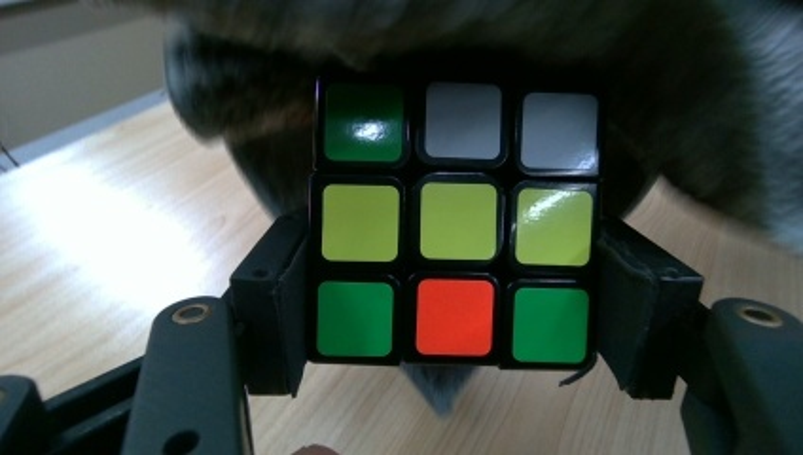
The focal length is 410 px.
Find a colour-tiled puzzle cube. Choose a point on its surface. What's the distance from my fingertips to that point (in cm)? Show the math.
Where the fingertips would meet: at (437, 234), depth ≈ 11.2 cm
Colour-tiled puzzle cube: at (455, 184), depth ≈ 8.4 cm
Ahead = object depth - fingertip depth = 8.4 - 11.2 = -2.8 cm
Right of the fingertips ≈ 0.1 cm
Down from the fingertips ≈ -1.1 cm
Straight-line distance = √(ahead² + right² + down²) = √((-2.8)² + 0.1² + (-1.1)²) = 3.0 cm
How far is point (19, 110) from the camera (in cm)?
116.2
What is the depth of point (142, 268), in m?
0.244
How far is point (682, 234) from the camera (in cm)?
22.0
